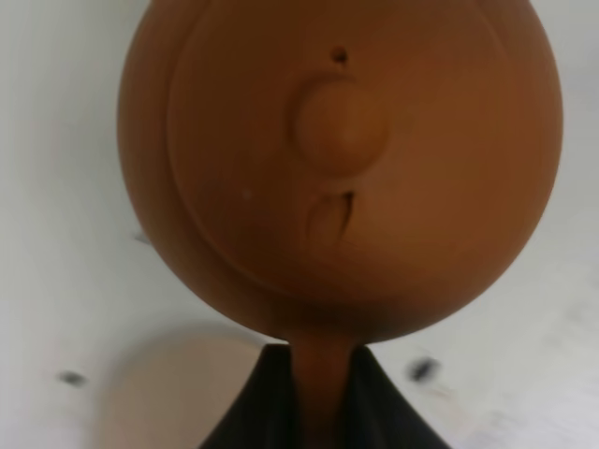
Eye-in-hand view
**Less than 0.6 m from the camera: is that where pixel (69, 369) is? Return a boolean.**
true

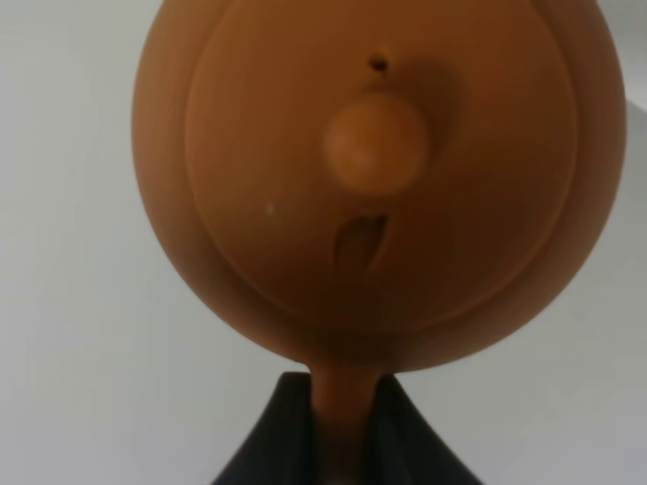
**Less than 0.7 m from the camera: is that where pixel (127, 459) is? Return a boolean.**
true

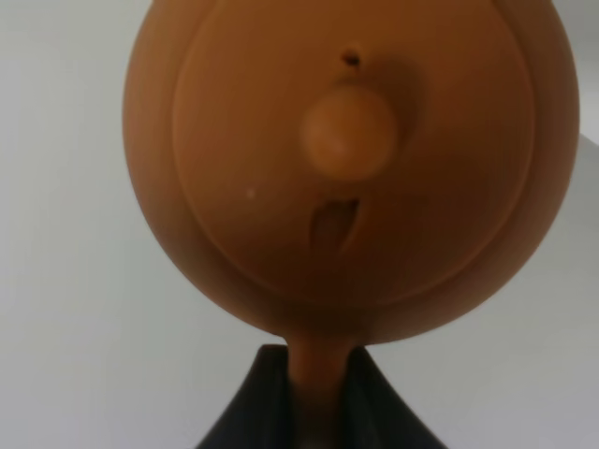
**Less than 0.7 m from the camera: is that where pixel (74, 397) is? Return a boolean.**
true

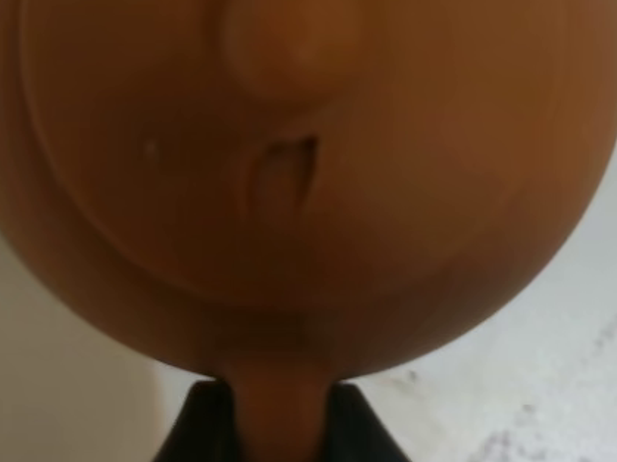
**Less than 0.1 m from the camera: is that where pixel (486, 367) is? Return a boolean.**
false

